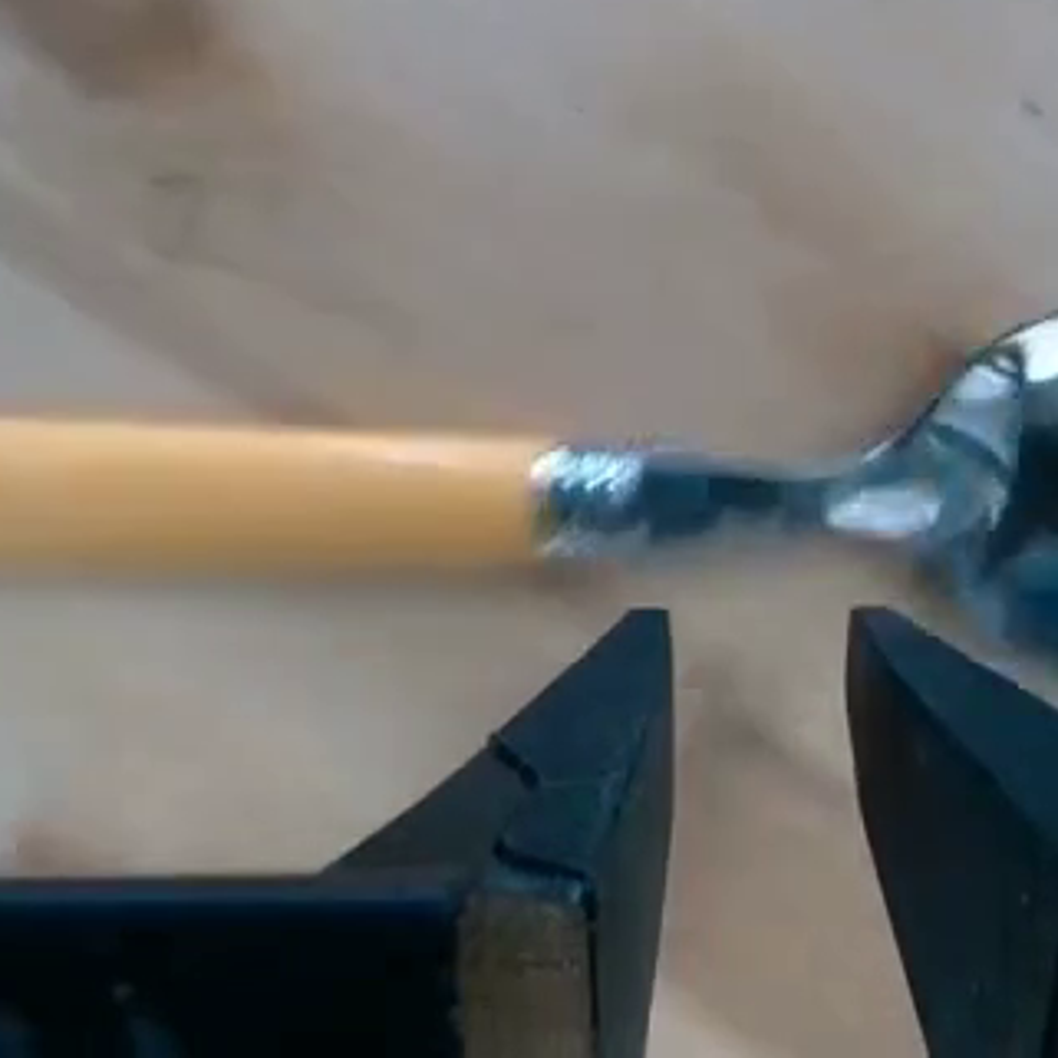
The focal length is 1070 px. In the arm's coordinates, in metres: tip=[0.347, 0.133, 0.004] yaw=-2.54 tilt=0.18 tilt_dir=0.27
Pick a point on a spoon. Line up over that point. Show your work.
Spoon: at (746, 499)
Where the gripper would land: (782, 603)
Error right in the image ≈ -0.005 m
Error up in the image ≈ 0.013 m
Image right, in the arm's axes = (cos(yaw), sin(yaw)) = (cos(-2.54), sin(-2.54)) = (-0.824, -0.566)
Image up, in the arm's axes = (-sin(yaw), cos(yaw)) = (0.566, -0.824)
Move = error right * image right + error up * image up = -0.005 * (-0.824, -0.566) + 0.013 * (0.566, -0.824) = (0.011, -0.008) m
New position = tip + move = (0.347, 0.133) + (0.011, -0.008) = (0.358, 0.125) m
Length of the move = sqrt(0.011^2 + (-0.008)^2) = 0.014 m
Lined up before the move (within 0.02 m)? 0.014 < 0.02, so yes
